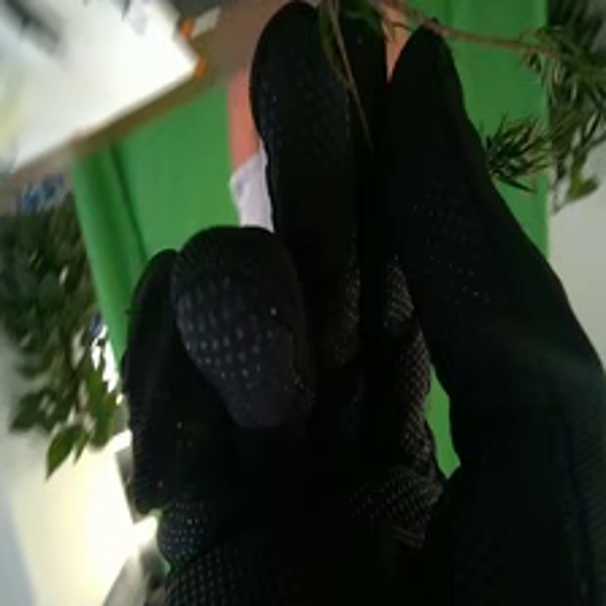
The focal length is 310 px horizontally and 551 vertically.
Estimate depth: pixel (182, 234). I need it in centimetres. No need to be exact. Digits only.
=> 107
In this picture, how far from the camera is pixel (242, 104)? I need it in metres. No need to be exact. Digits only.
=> 0.65
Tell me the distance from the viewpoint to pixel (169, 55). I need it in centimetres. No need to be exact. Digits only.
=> 28
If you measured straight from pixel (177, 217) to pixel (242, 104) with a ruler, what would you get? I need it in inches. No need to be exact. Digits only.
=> 21
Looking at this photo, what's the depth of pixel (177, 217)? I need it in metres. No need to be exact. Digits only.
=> 1.06
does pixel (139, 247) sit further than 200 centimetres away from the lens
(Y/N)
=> N
